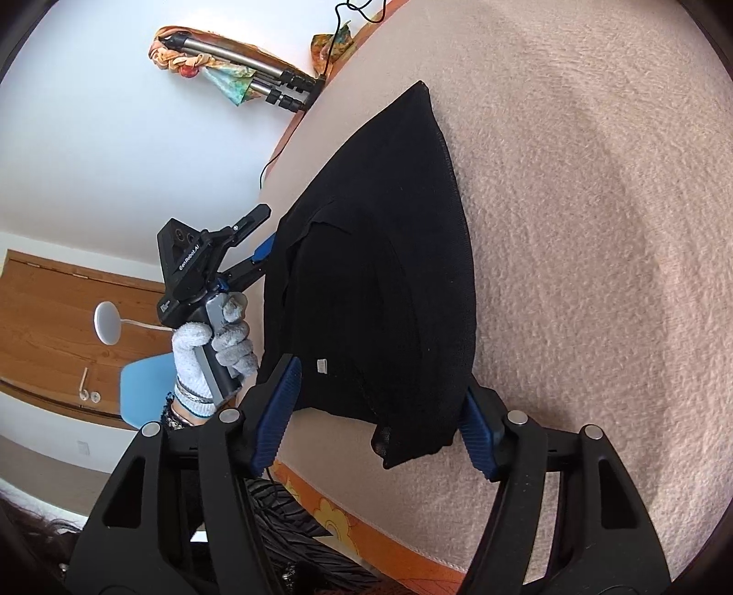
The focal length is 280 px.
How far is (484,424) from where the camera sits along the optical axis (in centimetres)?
7.6

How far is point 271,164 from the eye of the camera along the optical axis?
1.844 feet

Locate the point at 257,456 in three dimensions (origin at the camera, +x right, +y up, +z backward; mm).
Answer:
(-30, -46, -64)

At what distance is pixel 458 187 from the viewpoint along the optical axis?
0.509 ft

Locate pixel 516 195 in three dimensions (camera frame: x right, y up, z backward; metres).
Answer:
(0.076, 0.049, -0.124)

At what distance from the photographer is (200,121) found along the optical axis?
0.497 metres

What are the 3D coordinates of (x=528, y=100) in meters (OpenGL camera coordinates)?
(0.093, 0.109, -0.115)

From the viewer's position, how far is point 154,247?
1081 mm

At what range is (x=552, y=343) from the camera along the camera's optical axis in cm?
10.2

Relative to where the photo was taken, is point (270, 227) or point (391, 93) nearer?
point (391, 93)

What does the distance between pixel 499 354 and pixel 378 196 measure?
12.9 cm

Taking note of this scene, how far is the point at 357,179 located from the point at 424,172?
7.1cm

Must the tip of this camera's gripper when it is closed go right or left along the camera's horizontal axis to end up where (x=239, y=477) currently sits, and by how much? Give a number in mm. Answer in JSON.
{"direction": "left", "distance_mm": 34}

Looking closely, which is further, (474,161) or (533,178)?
(474,161)

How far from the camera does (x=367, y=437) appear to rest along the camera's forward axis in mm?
189

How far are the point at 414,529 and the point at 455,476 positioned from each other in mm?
60

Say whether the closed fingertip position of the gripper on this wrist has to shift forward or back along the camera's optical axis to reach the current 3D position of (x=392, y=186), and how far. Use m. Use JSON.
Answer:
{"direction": "forward", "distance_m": 0.052}

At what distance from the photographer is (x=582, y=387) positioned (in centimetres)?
8.7

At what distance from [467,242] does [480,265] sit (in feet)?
0.046

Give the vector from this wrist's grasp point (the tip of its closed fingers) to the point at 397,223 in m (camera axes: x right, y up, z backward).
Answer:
(0.018, 0.078, -0.039)

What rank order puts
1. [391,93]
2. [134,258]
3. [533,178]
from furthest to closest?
[134,258], [391,93], [533,178]

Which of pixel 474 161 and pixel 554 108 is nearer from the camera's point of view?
pixel 554 108

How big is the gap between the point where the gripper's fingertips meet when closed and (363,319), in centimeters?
5.7

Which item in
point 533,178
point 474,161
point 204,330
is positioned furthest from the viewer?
point 204,330

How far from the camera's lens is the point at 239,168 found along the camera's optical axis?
700mm

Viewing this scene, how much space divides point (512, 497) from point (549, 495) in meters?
0.074

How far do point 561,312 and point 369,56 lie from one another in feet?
1.204
